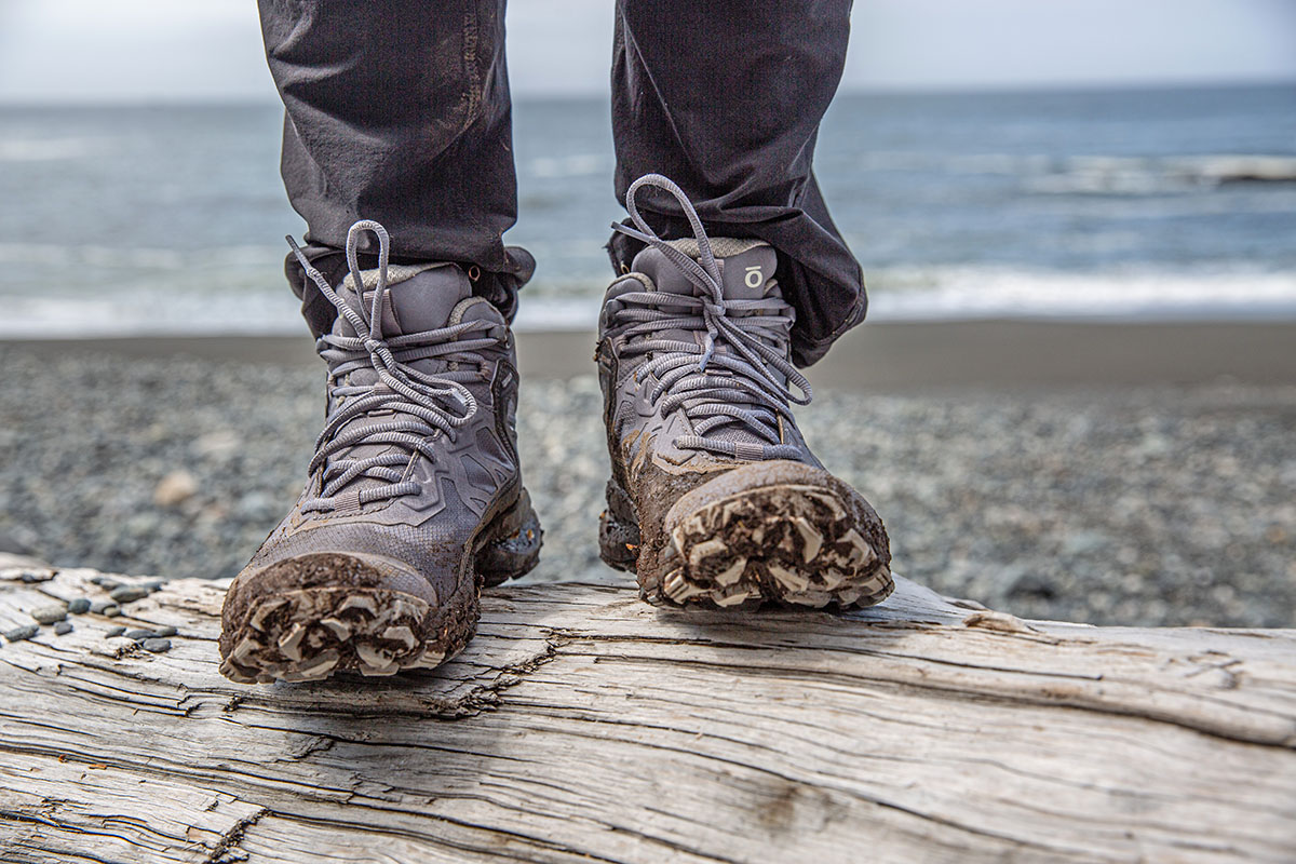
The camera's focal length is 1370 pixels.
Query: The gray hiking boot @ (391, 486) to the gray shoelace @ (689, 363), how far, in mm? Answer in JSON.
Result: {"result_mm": 151}
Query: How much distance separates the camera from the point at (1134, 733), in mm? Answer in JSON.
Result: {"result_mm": 503}
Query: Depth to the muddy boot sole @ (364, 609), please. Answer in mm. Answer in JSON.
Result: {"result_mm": 536}
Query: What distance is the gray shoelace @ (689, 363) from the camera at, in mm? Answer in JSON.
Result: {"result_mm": 648}
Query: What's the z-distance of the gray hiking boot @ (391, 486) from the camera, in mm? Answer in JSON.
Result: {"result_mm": 611}
